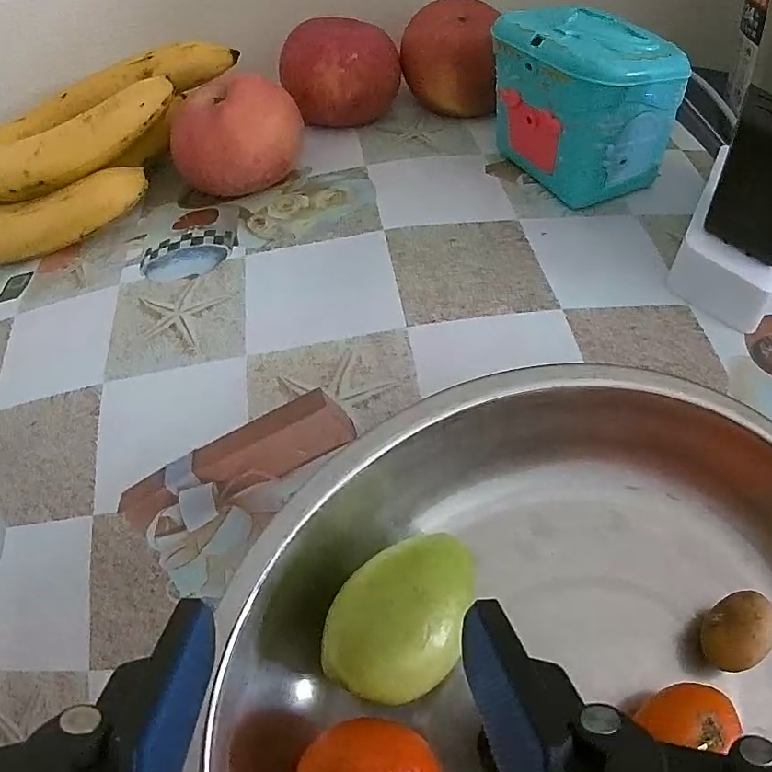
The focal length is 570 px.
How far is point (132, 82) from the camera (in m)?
0.269
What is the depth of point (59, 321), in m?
0.265
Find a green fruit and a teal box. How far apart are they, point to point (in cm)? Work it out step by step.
Green fruit: at (394, 622), depth ≈ 14.6 cm
Teal box: at (589, 86), depth ≈ 18.2 cm
Offset in the image plane ≈ 22.3 cm
Depth offset = 18.2 - 14.6 = 3.6 cm
Distance = √(offset in the image plane² + depth offset²) = √(22.3² + 3.6²) = 22.6 cm
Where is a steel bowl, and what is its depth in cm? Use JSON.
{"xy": [609, 501], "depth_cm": 18.0}
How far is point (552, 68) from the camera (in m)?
0.186
